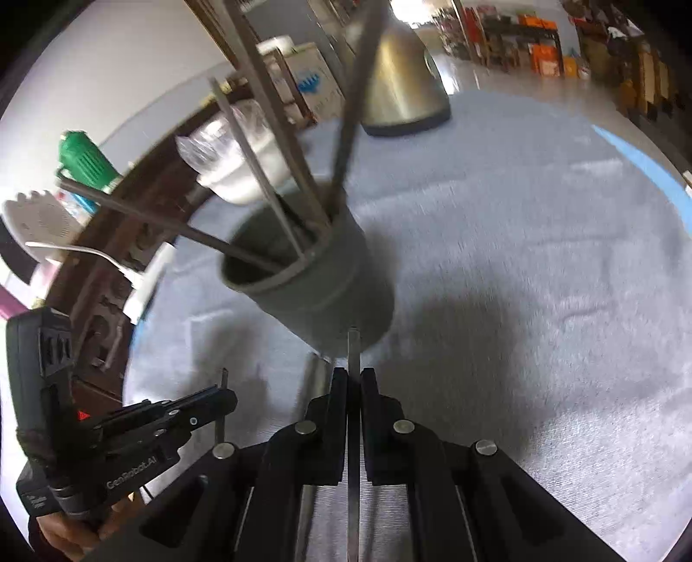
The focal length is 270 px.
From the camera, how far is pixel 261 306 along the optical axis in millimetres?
136

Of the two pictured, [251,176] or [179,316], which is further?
[251,176]

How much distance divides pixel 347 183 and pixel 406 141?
0.388 ft

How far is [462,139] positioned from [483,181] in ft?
0.352

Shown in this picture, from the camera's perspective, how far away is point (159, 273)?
15.51 inches

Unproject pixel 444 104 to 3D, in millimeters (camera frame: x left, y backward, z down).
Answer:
(-141, -295, -300)

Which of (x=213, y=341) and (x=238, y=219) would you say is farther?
(x=238, y=219)

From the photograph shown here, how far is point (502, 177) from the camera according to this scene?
0.221 metres

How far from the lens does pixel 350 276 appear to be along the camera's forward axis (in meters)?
0.133

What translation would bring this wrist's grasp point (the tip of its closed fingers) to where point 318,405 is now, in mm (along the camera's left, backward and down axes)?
(13, 33, 1)

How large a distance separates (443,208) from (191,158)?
1.286ft

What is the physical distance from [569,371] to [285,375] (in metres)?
0.208

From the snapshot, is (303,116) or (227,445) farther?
(303,116)

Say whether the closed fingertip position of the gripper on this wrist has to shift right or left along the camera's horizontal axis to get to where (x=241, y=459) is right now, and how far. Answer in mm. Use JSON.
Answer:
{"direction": "left", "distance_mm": 34}

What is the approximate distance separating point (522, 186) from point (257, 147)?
0.341 metres

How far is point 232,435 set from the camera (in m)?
0.192

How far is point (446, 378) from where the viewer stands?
15.6 cm

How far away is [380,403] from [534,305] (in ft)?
0.447

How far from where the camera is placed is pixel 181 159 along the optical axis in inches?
17.85

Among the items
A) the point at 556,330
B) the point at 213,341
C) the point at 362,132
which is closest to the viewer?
the point at 556,330

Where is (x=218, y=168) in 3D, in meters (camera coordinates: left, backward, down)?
(0.197, -0.324, -0.205)

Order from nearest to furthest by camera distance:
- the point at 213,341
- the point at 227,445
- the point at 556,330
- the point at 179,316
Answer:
the point at 227,445 < the point at 556,330 < the point at 213,341 < the point at 179,316

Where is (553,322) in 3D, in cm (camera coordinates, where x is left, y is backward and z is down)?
(-13.7, -14.1, 1.1)

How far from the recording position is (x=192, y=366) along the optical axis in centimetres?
25.4

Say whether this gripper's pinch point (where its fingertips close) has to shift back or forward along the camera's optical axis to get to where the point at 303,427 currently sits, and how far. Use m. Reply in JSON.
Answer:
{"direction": "back", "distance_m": 0.050}

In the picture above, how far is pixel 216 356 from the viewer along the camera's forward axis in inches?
9.67

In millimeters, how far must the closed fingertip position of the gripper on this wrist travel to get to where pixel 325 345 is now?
49
